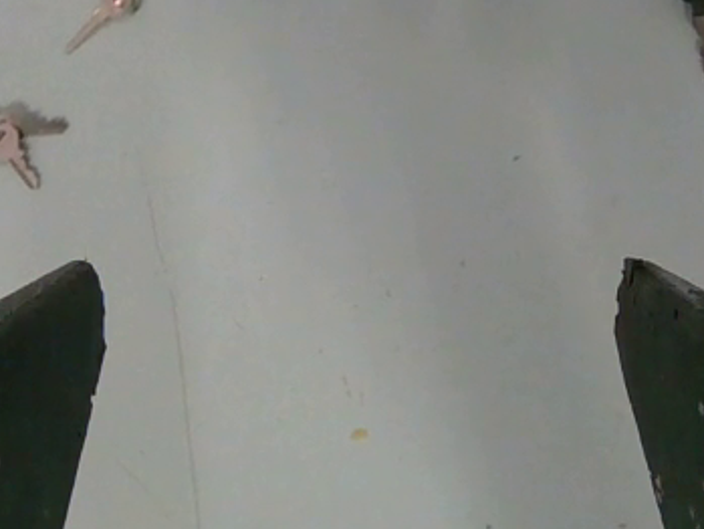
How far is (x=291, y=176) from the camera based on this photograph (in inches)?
14.02

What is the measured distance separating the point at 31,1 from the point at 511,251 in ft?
0.91

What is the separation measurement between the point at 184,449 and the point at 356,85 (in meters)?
0.16

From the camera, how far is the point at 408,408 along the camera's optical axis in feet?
1.04

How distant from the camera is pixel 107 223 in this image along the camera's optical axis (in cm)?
38.1

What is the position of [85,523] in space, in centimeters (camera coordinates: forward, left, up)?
(35.2, 10.5, -10.1)

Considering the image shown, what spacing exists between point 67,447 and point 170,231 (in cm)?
24.2

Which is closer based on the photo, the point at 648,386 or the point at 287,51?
the point at 648,386

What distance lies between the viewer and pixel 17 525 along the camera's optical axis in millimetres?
115

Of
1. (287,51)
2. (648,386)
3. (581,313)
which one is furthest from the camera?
(287,51)

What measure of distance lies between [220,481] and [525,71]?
0.20m

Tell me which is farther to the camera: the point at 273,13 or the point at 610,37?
the point at 273,13

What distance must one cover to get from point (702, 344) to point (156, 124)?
31.2 centimetres

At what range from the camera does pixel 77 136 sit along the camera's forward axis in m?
0.40

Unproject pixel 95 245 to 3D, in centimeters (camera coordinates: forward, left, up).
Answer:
(38.0, 11.2, 0.9)

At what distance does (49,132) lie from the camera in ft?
1.32

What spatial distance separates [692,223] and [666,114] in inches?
1.65

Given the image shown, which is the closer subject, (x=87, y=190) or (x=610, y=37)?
(x=610, y=37)

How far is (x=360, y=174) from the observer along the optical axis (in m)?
0.35

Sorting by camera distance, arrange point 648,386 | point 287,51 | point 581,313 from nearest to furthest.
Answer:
point 648,386, point 581,313, point 287,51

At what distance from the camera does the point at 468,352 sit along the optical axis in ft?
1.04

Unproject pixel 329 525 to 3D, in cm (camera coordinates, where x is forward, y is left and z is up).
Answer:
(31.9, 0.8, -9.2)

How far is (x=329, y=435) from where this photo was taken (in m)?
0.33
